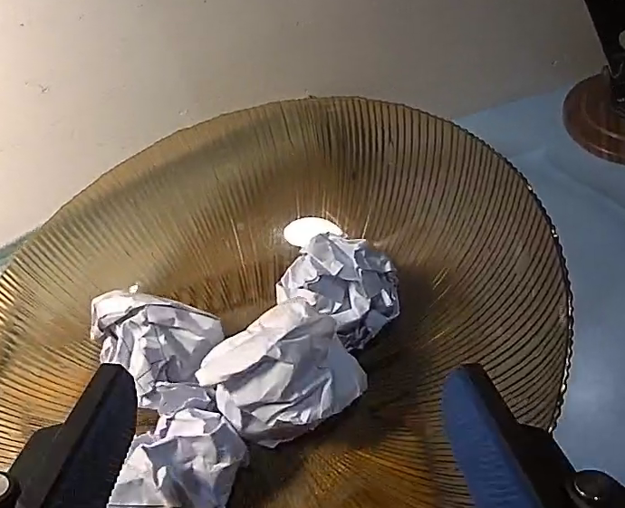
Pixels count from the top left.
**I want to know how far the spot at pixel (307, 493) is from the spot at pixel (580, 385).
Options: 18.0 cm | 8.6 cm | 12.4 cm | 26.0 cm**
12.4 cm

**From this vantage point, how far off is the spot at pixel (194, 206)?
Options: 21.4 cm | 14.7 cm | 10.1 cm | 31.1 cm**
31.1 cm

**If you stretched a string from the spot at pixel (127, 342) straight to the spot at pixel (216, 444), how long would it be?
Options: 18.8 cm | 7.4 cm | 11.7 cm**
7.4 cm

